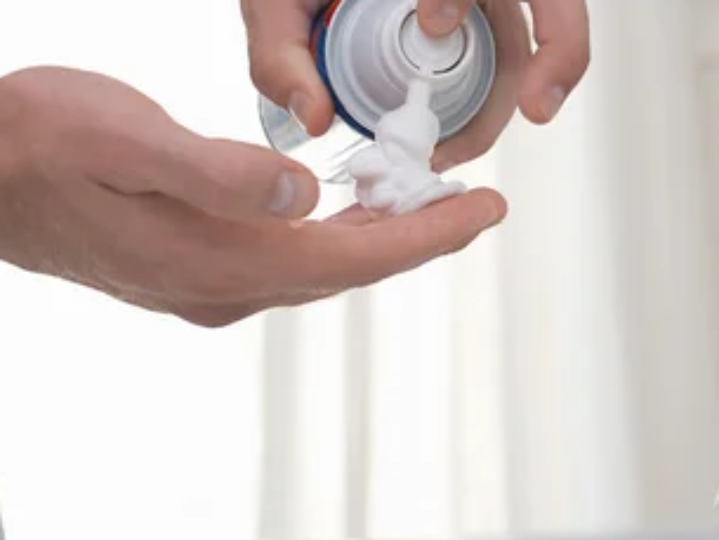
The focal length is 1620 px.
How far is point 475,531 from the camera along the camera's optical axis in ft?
5.45

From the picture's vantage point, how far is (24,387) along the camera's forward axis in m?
1.80

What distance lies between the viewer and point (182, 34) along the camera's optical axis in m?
1.79

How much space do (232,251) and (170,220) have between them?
19 mm

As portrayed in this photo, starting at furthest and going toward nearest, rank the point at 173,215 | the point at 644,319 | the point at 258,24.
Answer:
1. the point at 644,319
2. the point at 258,24
3. the point at 173,215

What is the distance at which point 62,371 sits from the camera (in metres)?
1.80

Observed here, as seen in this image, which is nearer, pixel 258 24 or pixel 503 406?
pixel 258 24

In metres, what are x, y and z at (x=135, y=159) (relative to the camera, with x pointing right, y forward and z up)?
(-0.05, 0.40, 0.03)

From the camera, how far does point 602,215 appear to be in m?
1.63

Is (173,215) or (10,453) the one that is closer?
(173,215)

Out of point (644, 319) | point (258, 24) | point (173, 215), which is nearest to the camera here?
point (173, 215)

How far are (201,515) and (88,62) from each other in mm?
509

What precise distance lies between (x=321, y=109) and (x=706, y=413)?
1.13 meters

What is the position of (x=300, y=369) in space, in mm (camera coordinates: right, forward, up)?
(-61, 1688, -103)

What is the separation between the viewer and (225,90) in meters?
1.76

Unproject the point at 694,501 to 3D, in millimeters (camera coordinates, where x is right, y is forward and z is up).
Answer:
(333, 1590, -230)

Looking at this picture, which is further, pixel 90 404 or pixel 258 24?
pixel 90 404

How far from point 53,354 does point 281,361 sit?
0.28m

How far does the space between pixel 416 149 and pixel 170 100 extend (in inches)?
50.6

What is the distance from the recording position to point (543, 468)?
163 cm

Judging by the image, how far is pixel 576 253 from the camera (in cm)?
164

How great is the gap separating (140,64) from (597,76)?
505 mm

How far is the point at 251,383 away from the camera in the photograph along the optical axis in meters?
1.74
